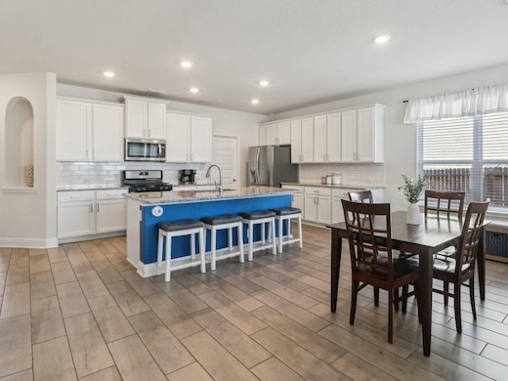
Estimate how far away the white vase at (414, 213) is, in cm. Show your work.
Endpoints: (415, 203), (413, 225)
True size: about 20.4 cm
Size in pixels = sqrt((415 - 413)^2 + (225 - 203)^2) = 22 px
Focal length: about 300 px
Depth = focal length * true size / size in pixels = 300 * 20.4 / 22 = 278.2 cm
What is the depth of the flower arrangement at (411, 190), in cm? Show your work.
Endpoints: (411, 177), (411, 204)
True size: about 24.9 cm
Size in pixels = 204 - 177 = 27 px
Depth = focal length * true size / size in pixels = 300 * 24.9 / 27 = 276.7 cm
